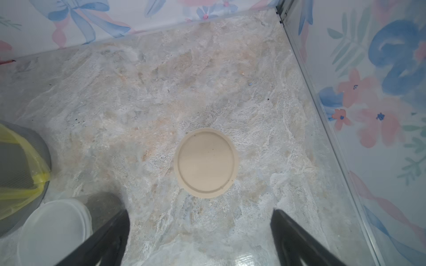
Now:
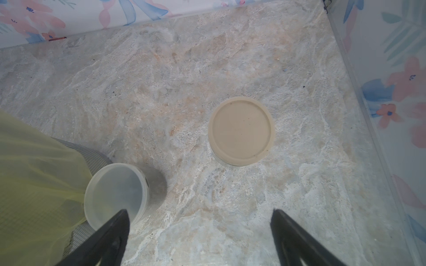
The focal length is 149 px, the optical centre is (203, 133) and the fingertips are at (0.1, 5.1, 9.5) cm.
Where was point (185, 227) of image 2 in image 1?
[166, 255]
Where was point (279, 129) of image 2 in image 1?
[249, 142]
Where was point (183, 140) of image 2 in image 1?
[157, 164]
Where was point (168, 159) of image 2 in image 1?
[142, 186]
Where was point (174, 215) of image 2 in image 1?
[154, 244]
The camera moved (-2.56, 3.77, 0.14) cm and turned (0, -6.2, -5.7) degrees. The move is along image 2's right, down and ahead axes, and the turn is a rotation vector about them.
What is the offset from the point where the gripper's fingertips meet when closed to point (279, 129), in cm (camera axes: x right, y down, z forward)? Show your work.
Match in image 1: (249, 142)
Lens distortion: small
Without the rotation = (249, 142) rotated by (0, 6.2, 5.7) degrees = (266, 148)
Shift in y = 148 − 129 = 19 px
Pixels from centre = 148 − 133 = 15 px
Depth = (focal length × move down − pixels from centre × move ahead) / shift = (149 × 3.77 − 15 × 0.14) / 19 = (561.73 − 2.1) / 19 = 559.63 / 19 = 29.5 cm
Right of the camera = (x − centre x) × depth / focal length = (279 − 203) × 29.5 / 149 = 15.0 cm
Down from the camera = (y − centre y) × depth / focal length = (129 − 133) × 29.5 / 149 = -0.8 cm
Offset = (right, down, depth) − fingertips = (15.0, -0.8, 29.5) − (0.1, 5.1, 9.5) = (14.9, -5.9, 20.0) cm
Between the fingers? no
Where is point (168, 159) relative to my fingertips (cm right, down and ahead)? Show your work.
Match in image 1: (142, 186)
Lens distortion: small, but non-square pixels can throw off triangulation
Estimated depth ≈ 30.9 cm
Right of the camera ≈ -7.4 cm
Down from the camera ≈ 5.0 cm
Offset = (right, down, depth) − fingertips = (-7.4, 5.0, 30.9) − (0.1, 5.1, 9.5) = (-7.5, -0.1, 21.4) cm
Between the fingers? no
